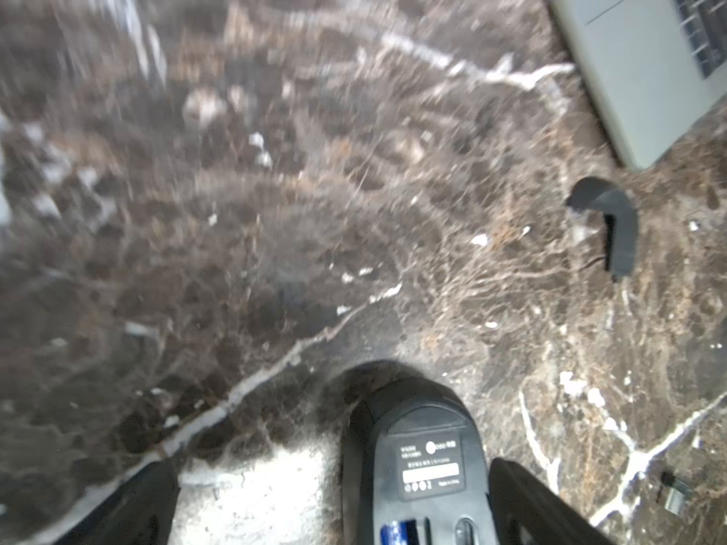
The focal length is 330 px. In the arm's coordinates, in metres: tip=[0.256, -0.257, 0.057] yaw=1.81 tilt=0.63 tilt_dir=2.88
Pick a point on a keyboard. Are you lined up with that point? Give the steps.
Keyboard: at (719, 23)
Going straight down, the gripper lands at: (299, 429)
Error right in the image ≈ 0.284 m
Error up in the image ≈ 0.222 m
Image right, in the arm's axes = (cos(yaw), sin(yaw)) = (cos(1.81), sin(1.81)) = (-0.237, 0.972)
Image up, in the arm's axes = (-sin(yaw), cos(yaw)) = (-0.972, -0.237)
Move = error right × image right + error up × image up = 0.284 × (-0.237, 0.972) + 0.222 × (-0.972, -0.237) = (-0.283, 0.223) m
New position = tip + move = (0.256, -0.257) + (-0.283, 0.223) = (-0.027, -0.034) m
Length of the move = √((-0.283)² + 0.223²) = 0.360 m
Lined up (within 0.02 m)? 0.360 ≥ 0.02, so no
